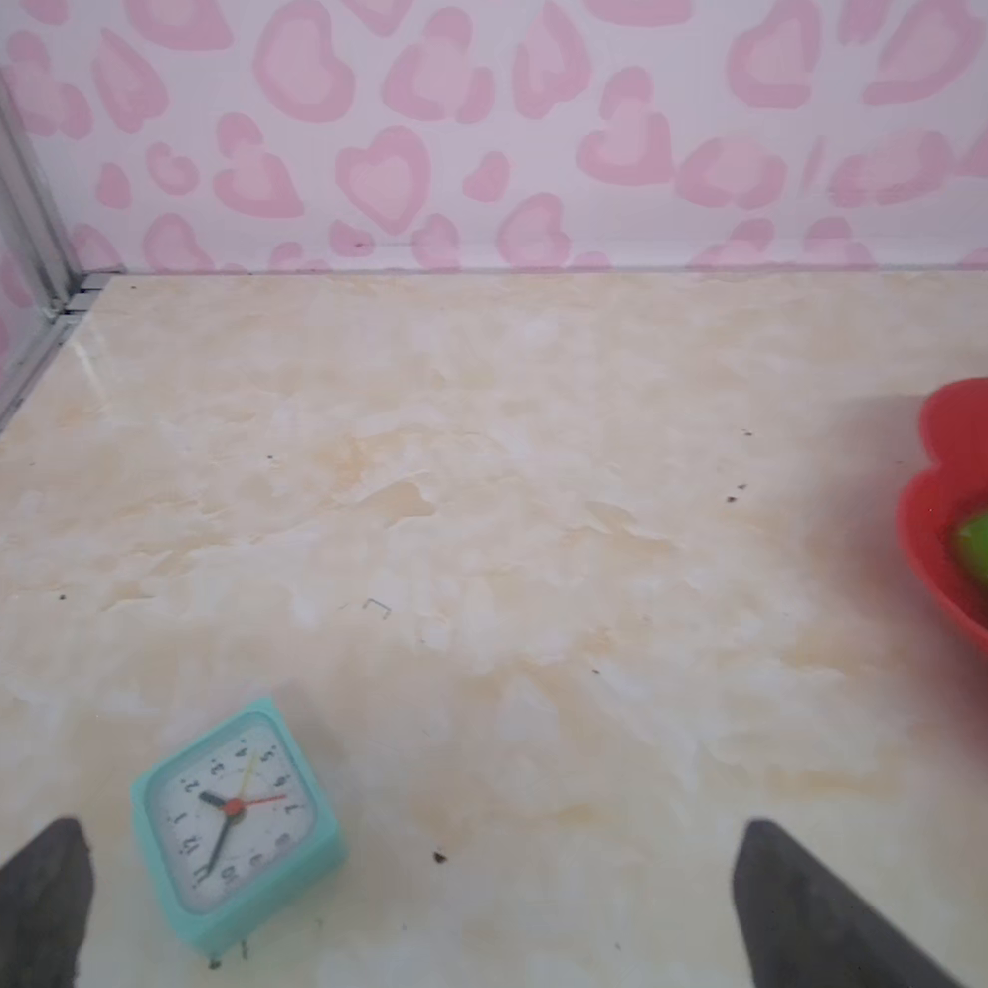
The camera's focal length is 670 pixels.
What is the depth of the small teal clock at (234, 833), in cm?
23.1
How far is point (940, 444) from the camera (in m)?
0.302
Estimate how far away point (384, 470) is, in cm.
38.5
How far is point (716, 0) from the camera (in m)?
0.415
